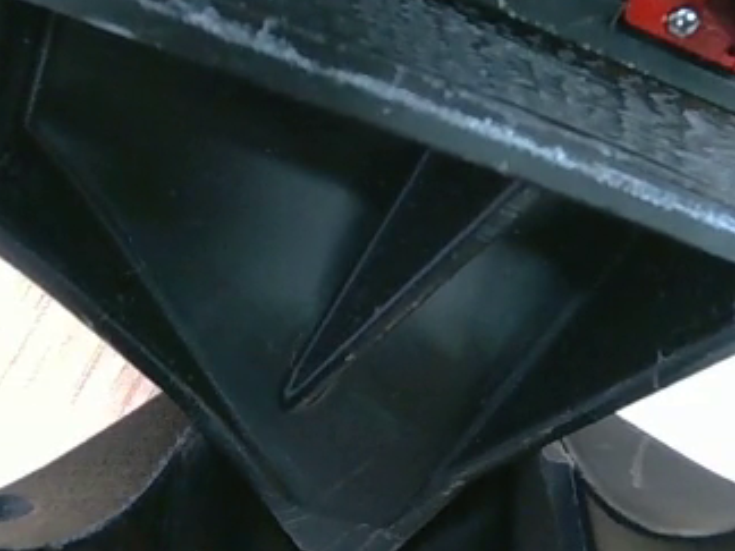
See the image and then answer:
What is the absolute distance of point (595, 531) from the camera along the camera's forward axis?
70 millimetres

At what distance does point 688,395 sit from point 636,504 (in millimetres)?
79

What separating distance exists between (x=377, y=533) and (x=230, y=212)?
0.162 ft

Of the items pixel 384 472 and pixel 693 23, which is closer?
pixel 693 23

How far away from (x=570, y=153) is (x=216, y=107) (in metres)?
0.03

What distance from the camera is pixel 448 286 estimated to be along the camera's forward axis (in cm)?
7.7

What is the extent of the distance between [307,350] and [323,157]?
0.070 ft

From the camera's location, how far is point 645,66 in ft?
0.20

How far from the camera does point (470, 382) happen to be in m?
0.09

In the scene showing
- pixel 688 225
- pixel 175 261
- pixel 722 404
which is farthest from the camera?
pixel 722 404

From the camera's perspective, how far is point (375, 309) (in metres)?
0.08

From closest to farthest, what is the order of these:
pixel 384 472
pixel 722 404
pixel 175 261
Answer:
pixel 175 261, pixel 384 472, pixel 722 404

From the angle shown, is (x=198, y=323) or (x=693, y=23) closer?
(x=693, y=23)

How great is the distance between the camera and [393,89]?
0.05 meters

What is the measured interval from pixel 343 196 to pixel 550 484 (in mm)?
34

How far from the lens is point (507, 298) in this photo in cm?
8.1

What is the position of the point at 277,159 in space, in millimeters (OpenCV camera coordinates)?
(-7, -9, 73)

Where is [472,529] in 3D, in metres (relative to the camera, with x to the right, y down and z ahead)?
(0.013, 0.032, 0.113)

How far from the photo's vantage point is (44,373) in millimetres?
154

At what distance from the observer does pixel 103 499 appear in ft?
0.26

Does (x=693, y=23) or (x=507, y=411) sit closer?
(x=693, y=23)

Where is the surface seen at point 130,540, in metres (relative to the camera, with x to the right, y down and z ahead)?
(-0.018, 0.020, 0.069)

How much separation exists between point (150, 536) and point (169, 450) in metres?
0.02
